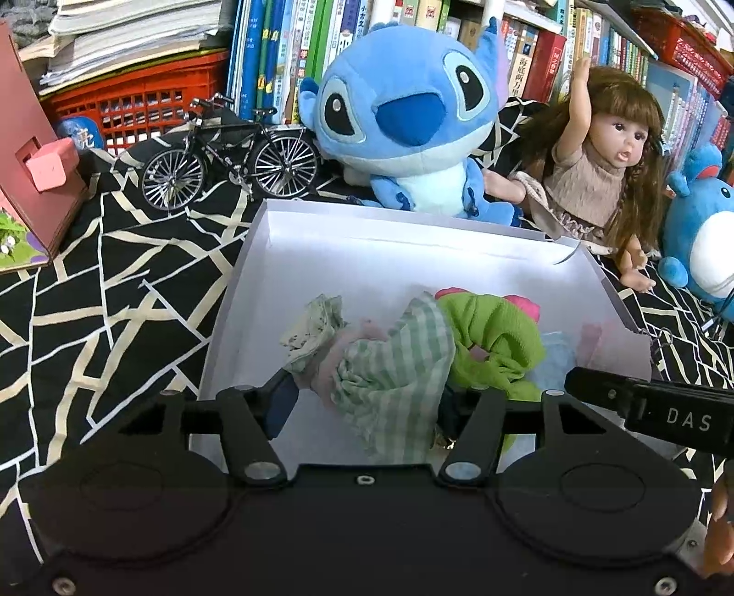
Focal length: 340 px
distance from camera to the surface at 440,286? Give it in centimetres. About 25.2 cm from the camera.
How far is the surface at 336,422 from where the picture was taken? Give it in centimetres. The depth is 17.0 cm.
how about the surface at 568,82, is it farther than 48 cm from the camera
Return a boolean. False
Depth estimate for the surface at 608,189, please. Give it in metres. I'd estimate 0.297 m.
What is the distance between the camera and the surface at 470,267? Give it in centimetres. Estimated at 27.5 cm.
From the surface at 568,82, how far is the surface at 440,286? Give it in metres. About 0.317 m, straight-line.
